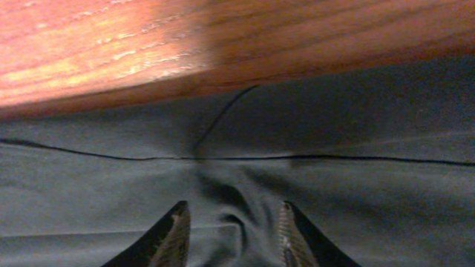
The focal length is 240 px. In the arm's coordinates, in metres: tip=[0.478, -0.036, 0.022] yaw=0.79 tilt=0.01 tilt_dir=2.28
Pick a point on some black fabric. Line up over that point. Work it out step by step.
Black fabric: at (349, 144)
Spot straight below the gripper: (235, 178)
Error right in the image ≈ 0.052 m
Error up in the image ≈ 0.021 m
Image right, in the arm's axes = (cos(yaw), sin(yaw)) = (cos(0.79), sin(0.79)) = (0.704, 0.710)
Image up, in the arm's axes = (-sin(yaw), cos(yaw)) = (-0.710, 0.704)
Move = error right × image right + error up × image up = 0.052 × (0.704, 0.710) + 0.021 × (-0.710, 0.704) = (0.022, 0.052) m
Goal = tip + move = (0.478, -0.036) + (0.022, 0.052) = (0.500, 0.016) m
Distance to move = √(0.022² + 0.052²) = 0.056 m
Already lined up (within 0.02 m)? 0.056 ≥ 0.02, so no
